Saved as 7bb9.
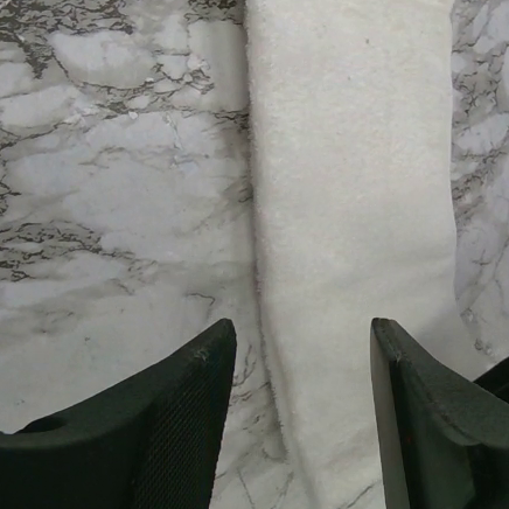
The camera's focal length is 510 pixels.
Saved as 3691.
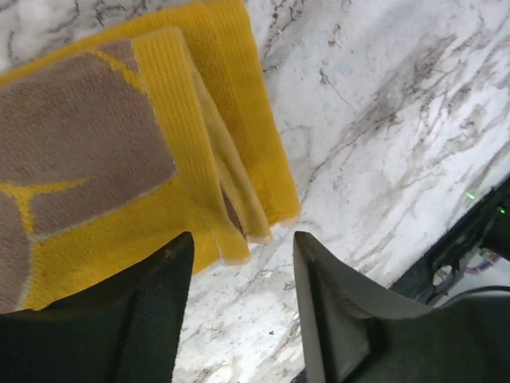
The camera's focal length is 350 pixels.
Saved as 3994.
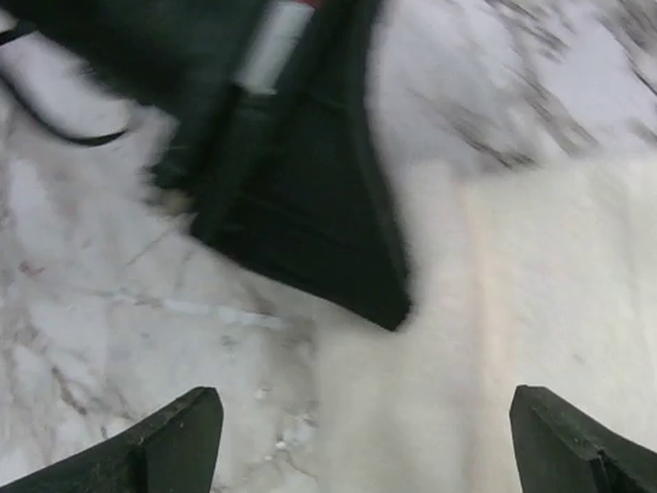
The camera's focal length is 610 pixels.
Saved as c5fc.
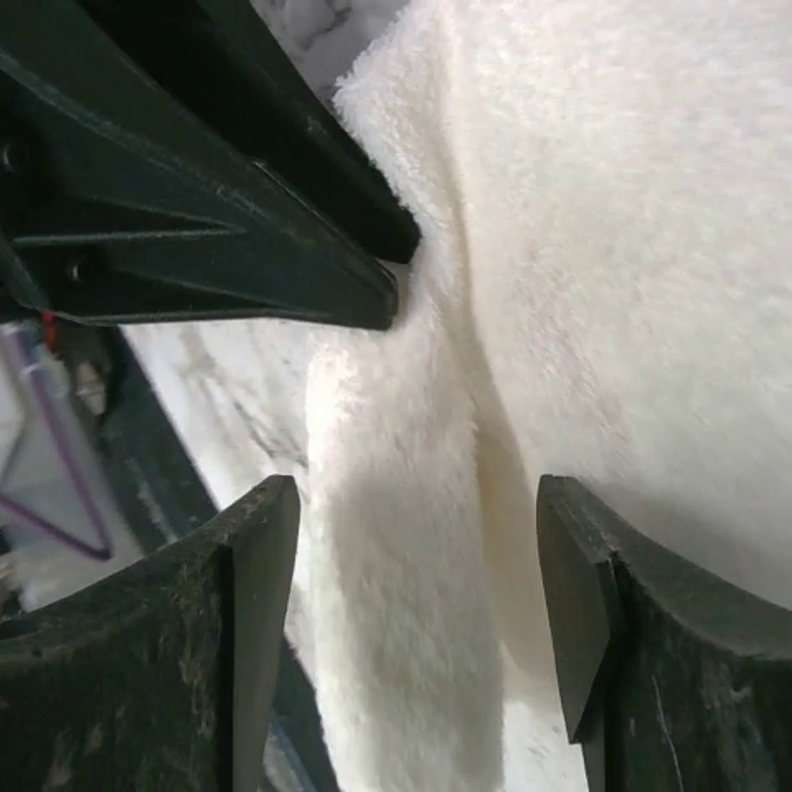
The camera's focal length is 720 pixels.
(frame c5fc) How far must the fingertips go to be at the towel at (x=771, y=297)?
about 76 mm
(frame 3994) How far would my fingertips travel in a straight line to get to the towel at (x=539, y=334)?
about 116 mm
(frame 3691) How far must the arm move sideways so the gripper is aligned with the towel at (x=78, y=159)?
left 52 mm
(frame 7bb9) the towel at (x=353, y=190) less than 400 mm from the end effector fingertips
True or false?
true
